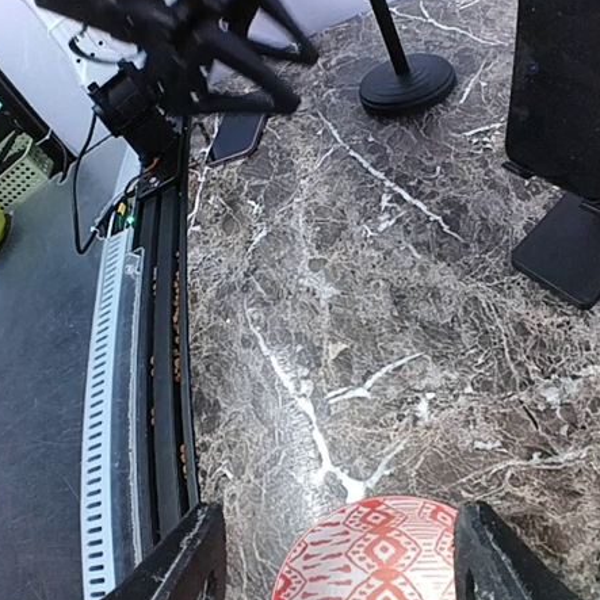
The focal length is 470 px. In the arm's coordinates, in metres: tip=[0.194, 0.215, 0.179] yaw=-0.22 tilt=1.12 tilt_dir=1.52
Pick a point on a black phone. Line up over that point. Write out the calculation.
Black phone: pixel (581, 60)
Where the gripper would land: (438, 558)
Error right in the picture: about 0.119 m
Error up in the picture: about 0.184 m
Picture right, in the arm's axes = (cos(yaw), sin(yaw)) = (cos(-0.22), sin(-0.22)) = (0.976, -0.218)
Picture up, in the arm's axes = (-sin(yaw), cos(yaw)) = (0.218, 0.976)
Move = error right * picture right + error up * picture up = 0.119 * (0.976, -0.218) + 0.184 * (0.218, 0.976) = (0.156, 0.154) m
Goal = tip + move = (0.194, 0.215) + (0.156, 0.154) = (0.350, 0.369) m
Distance to move = sqrt(0.156^2 + 0.154^2) = 0.219 m
Lined up before moving (within 0.02 m)? 0.219 >= 0.02, so no
